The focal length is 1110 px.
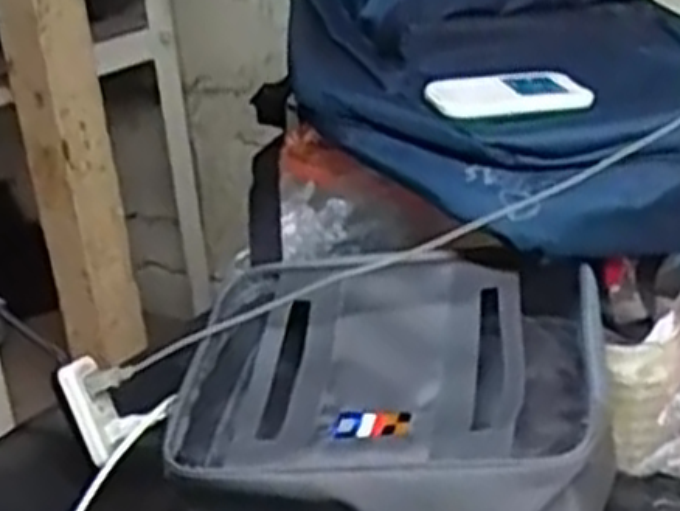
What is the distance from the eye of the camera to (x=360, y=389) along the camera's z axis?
2.401 ft

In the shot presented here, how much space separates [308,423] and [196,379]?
0.10 m

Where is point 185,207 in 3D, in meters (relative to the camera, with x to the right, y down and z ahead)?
(-0.227, -0.071, 1.623)

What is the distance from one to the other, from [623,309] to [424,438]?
0.25 metres

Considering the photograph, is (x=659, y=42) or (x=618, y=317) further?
(x=659, y=42)

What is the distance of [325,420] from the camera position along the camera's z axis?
712mm

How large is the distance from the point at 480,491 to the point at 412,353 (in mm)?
140

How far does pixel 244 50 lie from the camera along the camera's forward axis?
150.0 cm

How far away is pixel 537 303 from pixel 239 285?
225 millimetres

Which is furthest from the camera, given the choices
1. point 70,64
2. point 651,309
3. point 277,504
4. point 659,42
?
point 70,64

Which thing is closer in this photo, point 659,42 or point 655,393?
point 655,393

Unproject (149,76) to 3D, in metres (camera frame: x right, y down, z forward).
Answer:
(-0.261, -0.245, 1.520)

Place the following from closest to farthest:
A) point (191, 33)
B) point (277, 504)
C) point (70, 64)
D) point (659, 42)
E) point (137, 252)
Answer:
point (277, 504) < point (659, 42) < point (70, 64) < point (191, 33) < point (137, 252)

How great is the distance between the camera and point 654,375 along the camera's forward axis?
0.80 m

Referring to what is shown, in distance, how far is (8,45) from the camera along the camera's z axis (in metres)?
1.14

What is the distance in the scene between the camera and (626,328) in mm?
810

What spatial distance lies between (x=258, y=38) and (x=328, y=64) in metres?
0.61

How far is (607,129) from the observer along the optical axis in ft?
2.61

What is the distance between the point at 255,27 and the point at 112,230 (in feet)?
1.35

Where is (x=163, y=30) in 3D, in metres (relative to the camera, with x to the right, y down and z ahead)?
(-0.240, -0.305, 1.507)

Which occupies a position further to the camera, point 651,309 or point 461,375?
point 651,309

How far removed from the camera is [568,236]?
2.520ft

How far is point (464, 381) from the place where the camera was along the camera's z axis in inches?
28.39
